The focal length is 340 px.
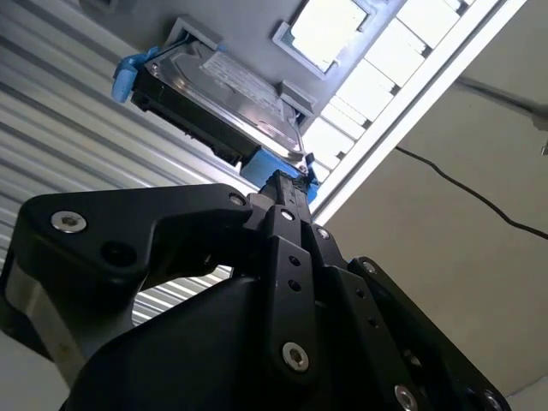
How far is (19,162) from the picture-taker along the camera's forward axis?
35.9 centimetres

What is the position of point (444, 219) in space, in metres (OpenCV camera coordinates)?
(0.719, 0.066, 1.410)

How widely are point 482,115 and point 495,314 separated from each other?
3.773ft

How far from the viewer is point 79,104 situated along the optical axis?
0.324m

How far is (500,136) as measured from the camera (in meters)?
1.208

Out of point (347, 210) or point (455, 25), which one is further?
point (347, 210)

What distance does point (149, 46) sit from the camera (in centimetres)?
29.3

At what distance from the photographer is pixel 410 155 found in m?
1.246

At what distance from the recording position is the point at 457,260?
5.057ft

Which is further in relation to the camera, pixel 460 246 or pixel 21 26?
pixel 460 246

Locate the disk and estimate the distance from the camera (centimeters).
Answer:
(223, 94), 19.7 centimeters

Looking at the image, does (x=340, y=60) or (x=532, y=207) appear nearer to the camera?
(x=340, y=60)

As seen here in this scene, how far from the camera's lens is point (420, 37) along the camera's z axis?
29.2 centimetres

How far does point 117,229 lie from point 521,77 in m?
1.386

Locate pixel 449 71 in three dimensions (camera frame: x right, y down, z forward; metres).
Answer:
(0.161, -0.120, 0.305)

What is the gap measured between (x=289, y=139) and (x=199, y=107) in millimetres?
61

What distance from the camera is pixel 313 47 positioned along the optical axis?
11.11 inches

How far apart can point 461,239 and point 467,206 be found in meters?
0.174
